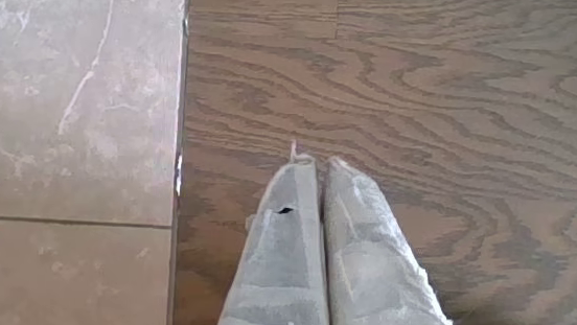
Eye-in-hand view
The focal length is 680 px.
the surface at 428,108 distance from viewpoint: 59.3 centimeters
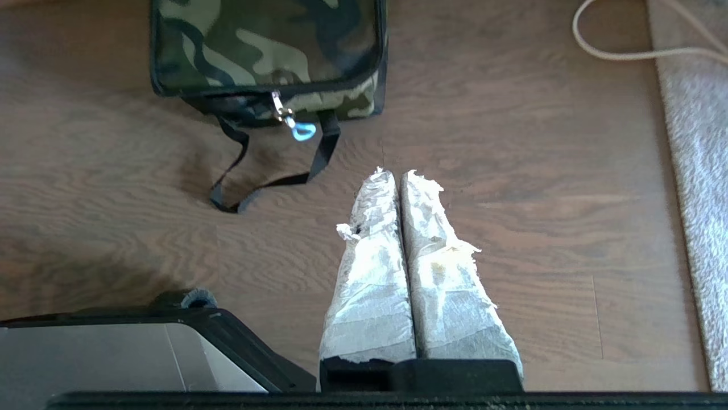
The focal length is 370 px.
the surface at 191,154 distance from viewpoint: 65.6 centimeters
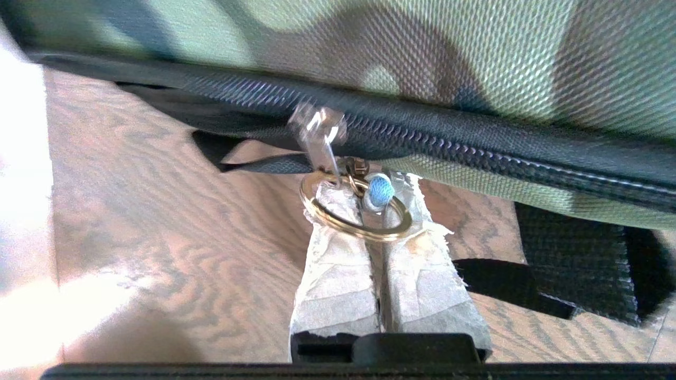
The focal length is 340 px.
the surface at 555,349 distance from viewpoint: 21.2 centimeters
